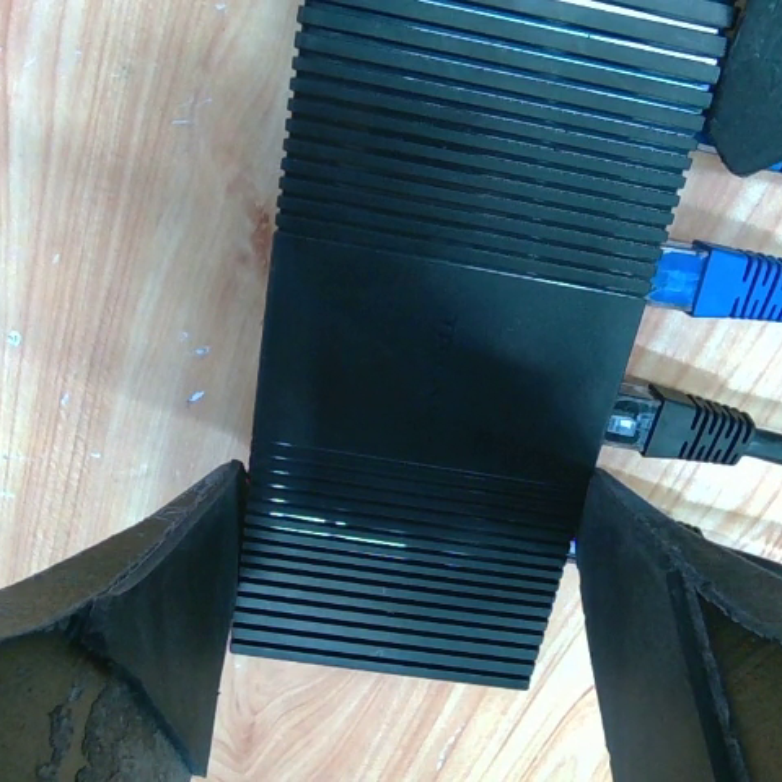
Since the black ribbed switch won't move, the blue plug at (733, 284) must go to the left in the image to meet it.
Horizontally in the image, the black ribbed switch is, relative to the black plug at (686, 427), to the left.
Looking at the image, the black plug at (686, 427) is positioned relative to the blue plug at (733, 284) in this vertical direction: down.
